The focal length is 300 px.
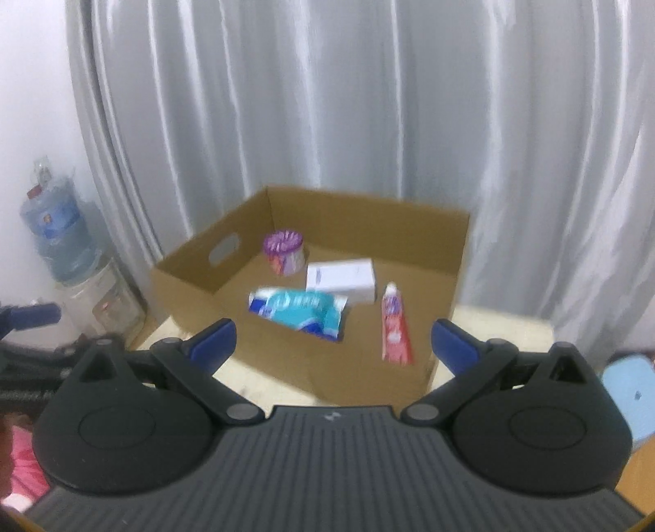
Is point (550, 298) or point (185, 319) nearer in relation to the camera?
point (185, 319)

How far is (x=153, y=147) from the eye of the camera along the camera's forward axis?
24.31 inches

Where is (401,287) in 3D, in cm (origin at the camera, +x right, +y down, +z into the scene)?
(11.7, 6.1, 49.9)

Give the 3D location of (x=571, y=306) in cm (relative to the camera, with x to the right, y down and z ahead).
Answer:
(52.9, 12.1, 51.2)

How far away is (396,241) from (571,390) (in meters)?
0.473

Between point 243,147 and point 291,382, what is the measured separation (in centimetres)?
57.6

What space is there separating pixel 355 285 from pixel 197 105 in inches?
22.02

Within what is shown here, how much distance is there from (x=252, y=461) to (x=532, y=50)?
554mm

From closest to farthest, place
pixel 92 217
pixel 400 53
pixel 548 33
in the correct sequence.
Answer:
1. pixel 548 33
2. pixel 400 53
3. pixel 92 217

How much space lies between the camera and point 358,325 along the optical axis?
44.2 centimetres

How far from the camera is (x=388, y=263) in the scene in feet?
1.806

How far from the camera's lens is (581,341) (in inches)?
21.30

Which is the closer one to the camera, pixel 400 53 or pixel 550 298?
pixel 400 53

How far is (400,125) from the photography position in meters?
0.521

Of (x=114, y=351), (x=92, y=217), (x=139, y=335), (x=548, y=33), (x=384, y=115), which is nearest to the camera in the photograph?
(x=114, y=351)

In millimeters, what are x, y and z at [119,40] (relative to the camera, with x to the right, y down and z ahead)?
(-499, -497, 456)

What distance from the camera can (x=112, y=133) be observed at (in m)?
0.633

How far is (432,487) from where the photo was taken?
0.036 meters

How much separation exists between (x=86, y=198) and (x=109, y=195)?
372 millimetres

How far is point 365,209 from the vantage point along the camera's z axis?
515 millimetres

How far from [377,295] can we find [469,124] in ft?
1.093

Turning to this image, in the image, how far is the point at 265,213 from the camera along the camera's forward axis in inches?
23.72

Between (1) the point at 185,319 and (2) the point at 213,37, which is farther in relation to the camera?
(2) the point at 213,37
